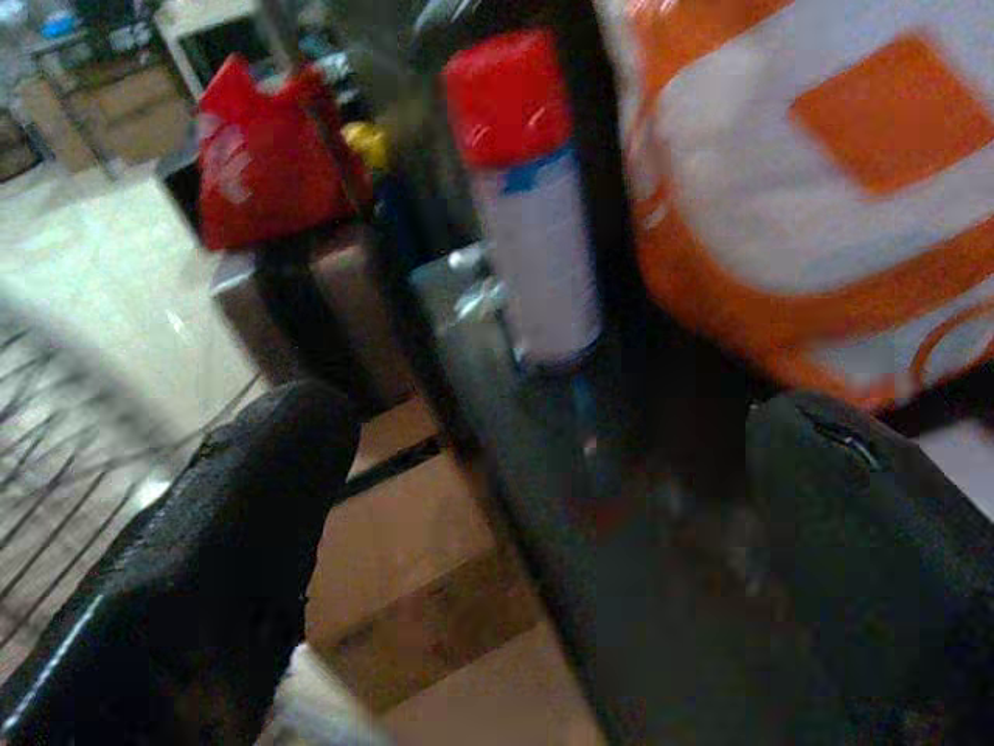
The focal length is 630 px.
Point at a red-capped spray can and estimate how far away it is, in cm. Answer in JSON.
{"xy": [528, 218], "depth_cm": 38.7}
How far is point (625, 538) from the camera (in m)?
0.330
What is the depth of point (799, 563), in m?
0.083
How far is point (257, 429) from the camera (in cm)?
7.7
